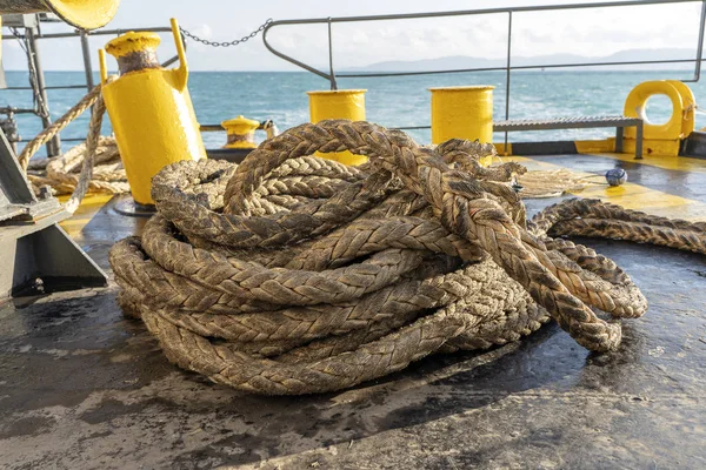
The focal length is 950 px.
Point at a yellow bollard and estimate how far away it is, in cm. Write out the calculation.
Location: (148, 108)
Edges: (139, 33), (153, 202)
Size in pixels = √((153 − 139)² + (202 − 33)²) = 170 px
True size ≈ 77.4 cm
Distance = focal length × true size ÷ size in pixels = 950 × 77.4 ÷ 170 = 432.5 cm
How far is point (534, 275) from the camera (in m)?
2.748
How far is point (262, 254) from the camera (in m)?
2.946
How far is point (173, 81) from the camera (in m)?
4.364
